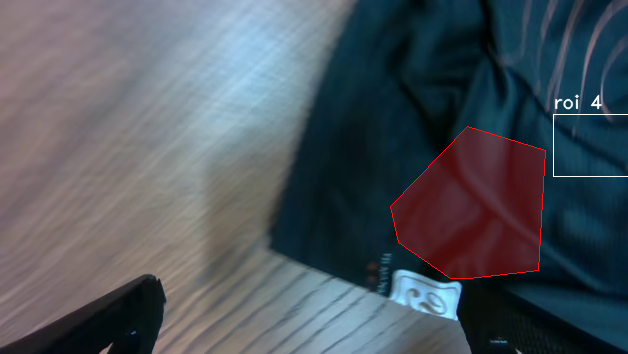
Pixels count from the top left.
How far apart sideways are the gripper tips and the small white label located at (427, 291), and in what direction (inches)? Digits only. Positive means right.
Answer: +2.3
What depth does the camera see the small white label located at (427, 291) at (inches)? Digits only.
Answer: 6.2
